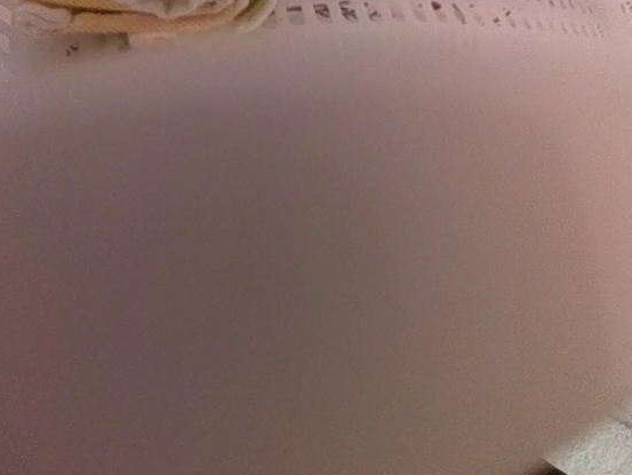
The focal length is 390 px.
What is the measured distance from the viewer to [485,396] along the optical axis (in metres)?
0.120

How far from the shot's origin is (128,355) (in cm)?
10.0

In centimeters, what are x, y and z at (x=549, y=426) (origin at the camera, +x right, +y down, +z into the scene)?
(9.2, 7.5, 12.3)

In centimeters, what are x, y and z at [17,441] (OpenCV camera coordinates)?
(-9.6, 6.7, 8.9)

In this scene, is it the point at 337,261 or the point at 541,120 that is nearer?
the point at 337,261

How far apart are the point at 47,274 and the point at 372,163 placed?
4.24 inches

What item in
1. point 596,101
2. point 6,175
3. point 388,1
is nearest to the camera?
point 6,175

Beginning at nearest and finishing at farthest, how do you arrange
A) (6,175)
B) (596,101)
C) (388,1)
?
1. (6,175)
2. (388,1)
3. (596,101)

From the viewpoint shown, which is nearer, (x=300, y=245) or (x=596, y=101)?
(x=300, y=245)

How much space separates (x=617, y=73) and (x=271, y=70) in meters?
0.189

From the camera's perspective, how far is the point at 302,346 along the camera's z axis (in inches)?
4.36

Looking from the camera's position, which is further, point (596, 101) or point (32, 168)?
point (596, 101)

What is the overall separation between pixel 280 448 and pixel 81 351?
0.066 metres

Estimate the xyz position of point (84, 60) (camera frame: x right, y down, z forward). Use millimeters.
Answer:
(-77, -58, 104)

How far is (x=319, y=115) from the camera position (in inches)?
4.69

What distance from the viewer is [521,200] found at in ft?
0.435

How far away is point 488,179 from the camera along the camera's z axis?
0.428 feet

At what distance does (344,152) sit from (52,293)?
101mm

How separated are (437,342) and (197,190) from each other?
0.089m

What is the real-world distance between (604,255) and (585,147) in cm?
4.9

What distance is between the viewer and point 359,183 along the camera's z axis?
12.1 cm

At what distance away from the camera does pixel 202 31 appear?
11.2 centimetres

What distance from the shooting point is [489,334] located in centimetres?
12.3
